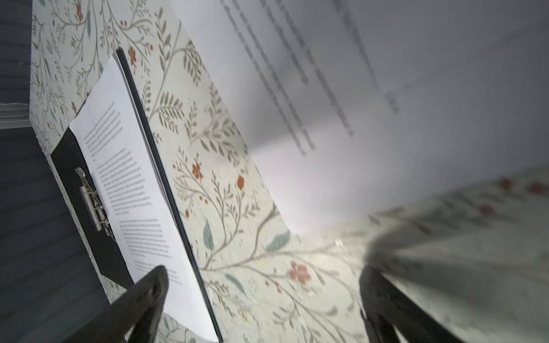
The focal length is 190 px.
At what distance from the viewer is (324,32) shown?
8.3cm

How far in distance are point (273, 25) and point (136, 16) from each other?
13.0cm

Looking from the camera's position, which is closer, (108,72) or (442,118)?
(442,118)

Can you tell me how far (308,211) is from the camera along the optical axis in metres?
0.11

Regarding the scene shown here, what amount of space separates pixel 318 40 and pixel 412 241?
0.305ft

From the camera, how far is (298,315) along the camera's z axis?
13.7 centimetres

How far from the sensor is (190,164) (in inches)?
6.47

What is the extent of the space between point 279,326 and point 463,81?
0.584ft

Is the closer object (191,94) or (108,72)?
(191,94)

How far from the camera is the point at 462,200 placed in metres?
0.07

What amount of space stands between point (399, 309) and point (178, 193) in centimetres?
17.8

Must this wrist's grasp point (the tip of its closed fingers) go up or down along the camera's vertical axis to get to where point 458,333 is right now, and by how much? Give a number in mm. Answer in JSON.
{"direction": "down", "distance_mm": 17}

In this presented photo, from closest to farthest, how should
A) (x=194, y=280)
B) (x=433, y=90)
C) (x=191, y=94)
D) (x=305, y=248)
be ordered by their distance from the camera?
(x=433, y=90)
(x=305, y=248)
(x=191, y=94)
(x=194, y=280)

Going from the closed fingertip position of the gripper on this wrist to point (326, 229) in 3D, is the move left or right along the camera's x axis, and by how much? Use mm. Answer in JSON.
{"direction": "right", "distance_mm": 35}

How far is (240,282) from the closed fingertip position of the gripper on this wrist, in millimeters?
88

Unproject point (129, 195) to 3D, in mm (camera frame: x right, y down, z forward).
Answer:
(-174, 34, 248)

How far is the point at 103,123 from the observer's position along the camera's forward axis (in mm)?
236

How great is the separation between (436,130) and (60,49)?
418 mm

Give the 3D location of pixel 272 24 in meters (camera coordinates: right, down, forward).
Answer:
(0.004, -0.066, 0.095)

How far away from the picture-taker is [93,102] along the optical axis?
238mm

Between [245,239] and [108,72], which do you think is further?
[108,72]

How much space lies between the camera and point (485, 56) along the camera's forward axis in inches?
2.37

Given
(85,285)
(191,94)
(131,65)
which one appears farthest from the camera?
(85,285)

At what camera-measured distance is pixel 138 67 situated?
16.9cm

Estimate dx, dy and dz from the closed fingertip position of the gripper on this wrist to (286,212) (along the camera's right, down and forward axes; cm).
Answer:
(1.5, -2.4, 2.5)

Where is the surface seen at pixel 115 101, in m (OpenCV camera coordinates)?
(-0.158, -0.065, 0.203)
